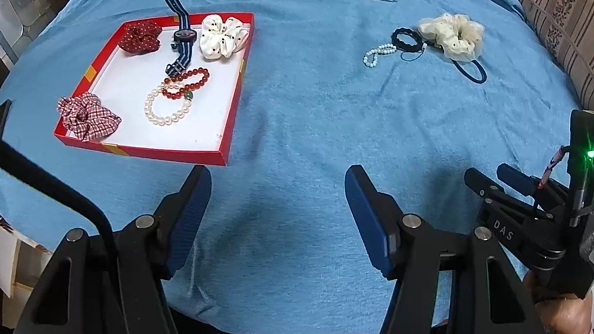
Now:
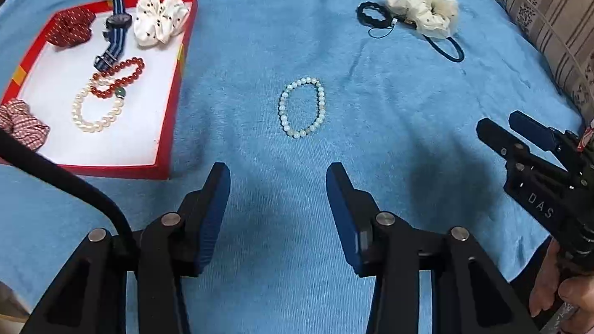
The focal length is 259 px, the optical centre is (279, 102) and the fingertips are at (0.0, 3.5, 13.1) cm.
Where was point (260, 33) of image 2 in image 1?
[308, 54]
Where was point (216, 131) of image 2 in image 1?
[268, 130]
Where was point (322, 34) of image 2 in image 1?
[360, 56]
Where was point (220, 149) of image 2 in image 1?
[271, 144]
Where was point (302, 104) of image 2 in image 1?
[339, 113]
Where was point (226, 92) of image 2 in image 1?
[278, 101]
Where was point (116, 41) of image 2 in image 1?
[185, 53]
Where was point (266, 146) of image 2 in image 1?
[308, 145]
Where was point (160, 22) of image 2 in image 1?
[224, 40]
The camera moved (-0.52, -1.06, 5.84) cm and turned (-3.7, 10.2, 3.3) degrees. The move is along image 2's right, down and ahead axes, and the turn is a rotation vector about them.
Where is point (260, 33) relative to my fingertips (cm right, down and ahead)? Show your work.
In image 1: (308, 54)
Lens distortion: small
With the camera's turn undone = (308, 54) rotated by (3.7, -10.2, -3.3) degrees = (259, 36)
Shift in y = 36 - 33 = 3 px, too small to triangulate
Depth by eye ≈ 31.0 cm
Right of the camera ≈ -2.3 cm
Down from the camera ≈ -8.5 cm
Offset = (right, down, depth) - fingertips = (-2.3, -8.5, 31.0) - (0.0, 3.5, 13.1) = (-2.3, -12.0, 17.9) cm
Between the fingers? no
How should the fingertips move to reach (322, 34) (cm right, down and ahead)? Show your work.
In image 1: (360, 56)
Lens distortion: too large to triangulate
Depth by eye ≈ 31.6 cm
Right of the camera ≈ 5.5 cm
Down from the camera ≈ -8.6 cm
Offset = (right, down, depth) - fingertips = (5.5, -8.6, 31.6) - (0.0, 3.5, 13.1) = (5.5, -12.1, 18.5) cm
Between the fingers? no
